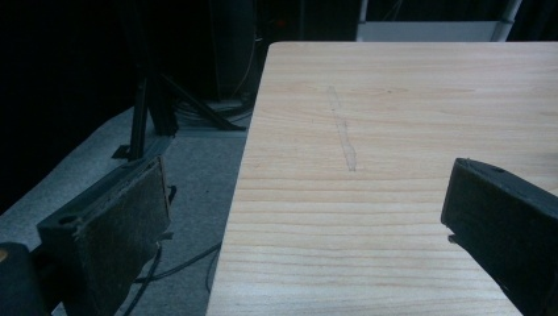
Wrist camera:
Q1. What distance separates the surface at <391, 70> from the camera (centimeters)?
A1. About 36.9 cm.

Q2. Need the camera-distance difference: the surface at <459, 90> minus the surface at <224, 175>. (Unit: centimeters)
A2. About -80.3 cm.

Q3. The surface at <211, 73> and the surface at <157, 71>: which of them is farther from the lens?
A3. The surface at <211, 73>.

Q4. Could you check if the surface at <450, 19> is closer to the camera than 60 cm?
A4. No.

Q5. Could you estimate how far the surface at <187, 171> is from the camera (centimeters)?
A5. About 114.1 cm.

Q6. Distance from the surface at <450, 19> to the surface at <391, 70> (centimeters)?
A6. About 111.1 cm.

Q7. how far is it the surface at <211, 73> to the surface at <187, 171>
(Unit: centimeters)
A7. About 52.5 cm.

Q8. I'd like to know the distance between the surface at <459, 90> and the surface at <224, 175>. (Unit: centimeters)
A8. About 91.6 cm.

